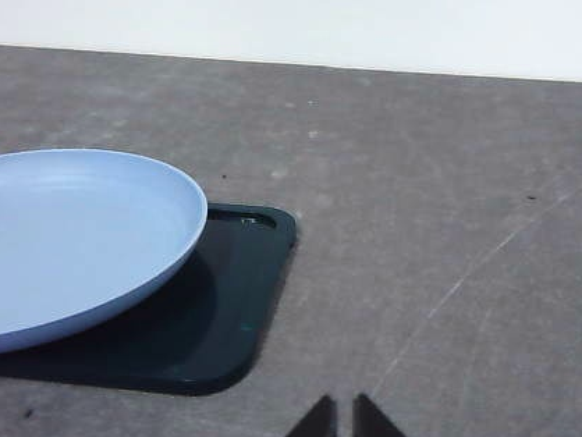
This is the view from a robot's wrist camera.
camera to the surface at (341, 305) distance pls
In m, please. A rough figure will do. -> Measured from the camera, the surface at (341, 305) is 0.34m away.
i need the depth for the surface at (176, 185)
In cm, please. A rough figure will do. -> The camera sees the surface at (176, 185) at a depth of 40cm.
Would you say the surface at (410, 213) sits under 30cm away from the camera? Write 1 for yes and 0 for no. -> 0
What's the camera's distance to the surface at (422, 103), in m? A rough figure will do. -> The range from the camera to the surface at (422, 103) is 0.62m.
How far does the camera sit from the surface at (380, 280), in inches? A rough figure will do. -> The surface at (380, 280) appears at a camera distance of 14in.
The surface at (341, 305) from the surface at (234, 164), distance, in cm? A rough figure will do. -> The surface at (341, 305) and the surface at (234, 164) are 20cm apart.
